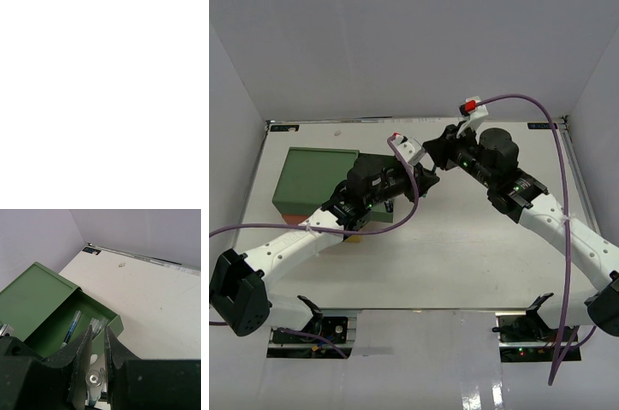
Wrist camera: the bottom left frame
### Range to the blue pen seen at (72,326)?
14.5 inches

### Can you tell how far the point at (198,274) is from the camera?
20.2 inches

### Tell me the distance from the viewpoint to the point at (136,306).
20.6 inches

### Compare the depth of the point at (76,293) and the point at (108,346). Which is farther?
the point at (76,293)

